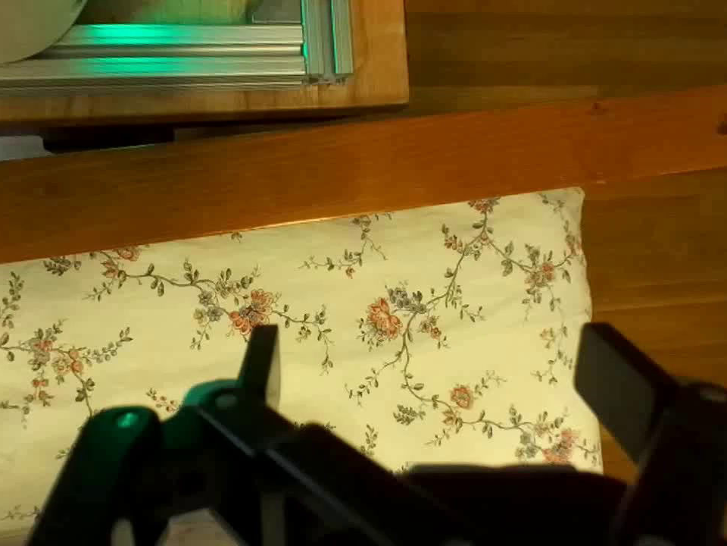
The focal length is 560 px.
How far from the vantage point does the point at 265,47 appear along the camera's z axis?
0.419 metres

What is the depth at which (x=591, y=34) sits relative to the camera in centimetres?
136.4

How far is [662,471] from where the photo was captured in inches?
3.53

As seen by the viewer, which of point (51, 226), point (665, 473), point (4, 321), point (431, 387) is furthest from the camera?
point (431, 387)

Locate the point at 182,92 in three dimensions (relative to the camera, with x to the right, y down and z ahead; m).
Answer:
(-0.142, -0.141, 0.428)

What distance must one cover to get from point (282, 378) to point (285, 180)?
0.650 feet

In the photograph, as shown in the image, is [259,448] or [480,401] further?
[480,401]

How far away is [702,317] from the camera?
1.638 metres

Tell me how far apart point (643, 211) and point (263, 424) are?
1670 mm

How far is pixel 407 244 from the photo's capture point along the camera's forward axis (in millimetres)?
534

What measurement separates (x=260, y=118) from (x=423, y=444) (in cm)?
33.8

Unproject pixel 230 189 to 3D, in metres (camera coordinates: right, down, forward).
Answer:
(-0.093, -0.058, 0.384)

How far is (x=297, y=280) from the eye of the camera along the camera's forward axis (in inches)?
20.04

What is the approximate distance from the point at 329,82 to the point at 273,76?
0.163ft

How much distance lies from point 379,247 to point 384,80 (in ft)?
0.490

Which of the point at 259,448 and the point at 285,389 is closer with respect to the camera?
the point at 259,448

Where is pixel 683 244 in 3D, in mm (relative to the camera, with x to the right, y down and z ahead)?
(885, -79, 1608)

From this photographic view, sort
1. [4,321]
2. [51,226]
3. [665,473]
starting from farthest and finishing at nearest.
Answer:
[4,321] > [51,226] > [665,473]

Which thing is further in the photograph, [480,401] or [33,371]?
[480,401]

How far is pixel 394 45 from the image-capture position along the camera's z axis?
47.4cm

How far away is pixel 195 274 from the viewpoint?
490 mm

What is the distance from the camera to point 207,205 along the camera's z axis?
0.381 m

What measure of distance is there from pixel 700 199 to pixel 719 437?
1.753 m
